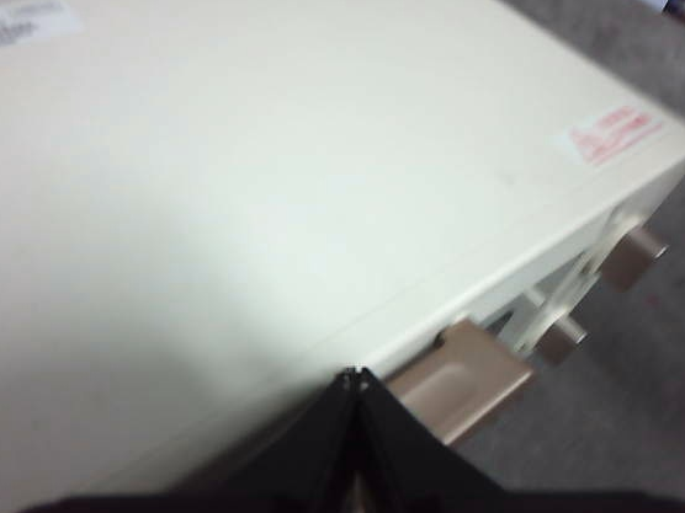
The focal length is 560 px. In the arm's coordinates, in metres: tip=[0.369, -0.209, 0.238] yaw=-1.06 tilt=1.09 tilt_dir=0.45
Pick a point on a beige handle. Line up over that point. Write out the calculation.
Beige handle: pixel (463, 390)
Spot straight below the gripper: (351, 441)
Error right in the picture ≈ 0.033 m
Error up in the picture ≈ 0.022 m
Picture right, in the arm's axes = (cos(yaw), sin(yaw)) = (cos(-1.06), sin(-1.06)) = (0.489, -0.872)
Picture up, in the arm's axes = (-sin(yaw), cos(yaw)) = (0.872, 0.489)
Move = error right × picture right + error up × picture up = 0.033 × (0.489, -0.872) + 0.022 × (0.872, 0.489) = (0.035, -0.018) m
Target = tip + move = (0.369, -0.209) + (0.035, -0.018) = (0.404, -0.227) m
Length of the move = √(0.035² + (-0.018)²) = 0.039 m
Lined up before the move (within 0.02 m)? 0.039 ≥ 0.02, so no
